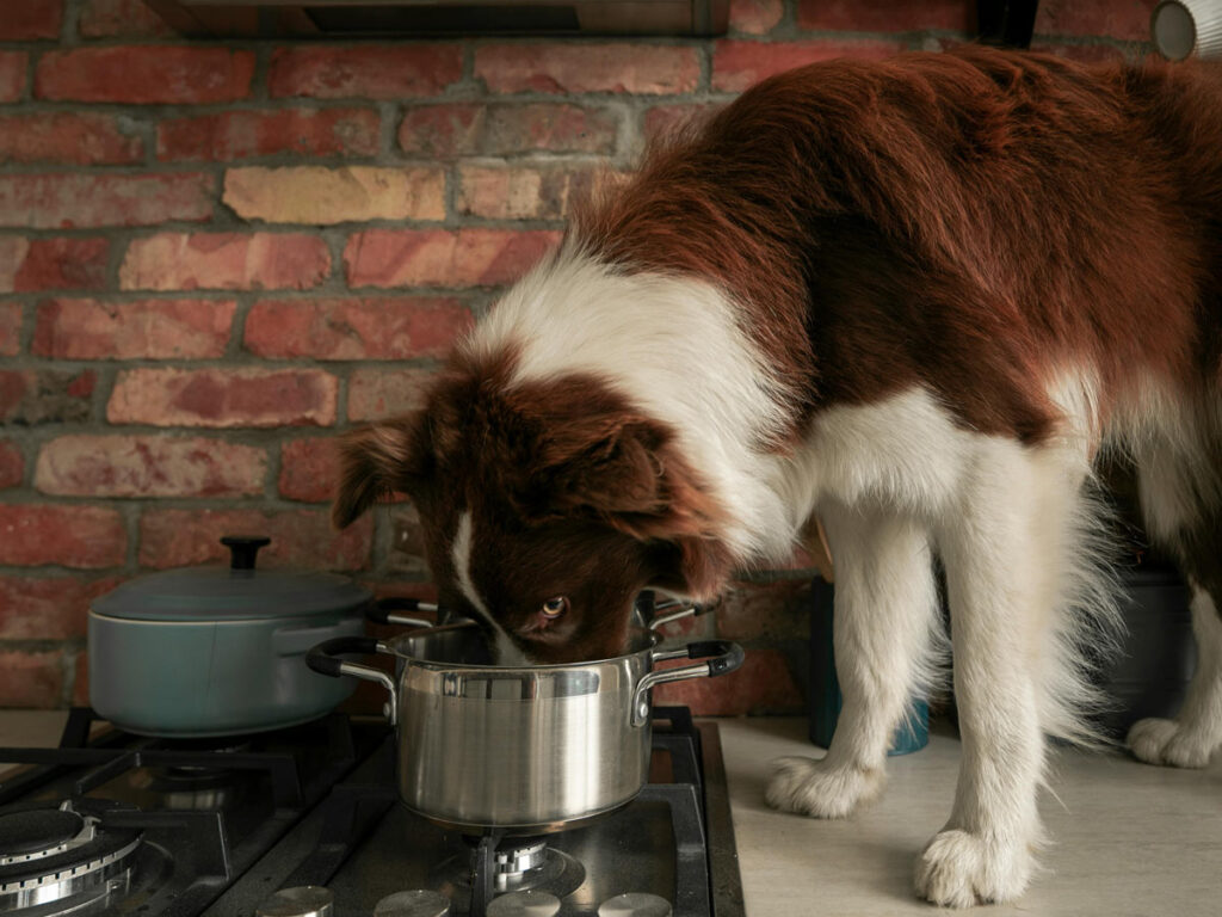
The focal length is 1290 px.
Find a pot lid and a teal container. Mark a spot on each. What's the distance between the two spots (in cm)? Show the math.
Pot lid: pixel (233, 592), depth ≈ 115.0 cm
Teal container: pixel (829, 682), depth ≈ 126.6 cm
Offset across the image ≈ 56.2 cm
Depth offset = 126.6 − 115.0 = 11.6 cm
Distance = √(offset across the image² + depth offset²) = √(56.2² + 11.6²) = 57.4 cm
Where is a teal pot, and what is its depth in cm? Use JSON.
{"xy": [218, 648], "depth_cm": 110.8}
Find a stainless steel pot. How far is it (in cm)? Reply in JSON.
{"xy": [518, 725], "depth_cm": 94.3}
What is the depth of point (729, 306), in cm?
102.5
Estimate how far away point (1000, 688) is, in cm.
101.3
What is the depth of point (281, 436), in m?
1.38
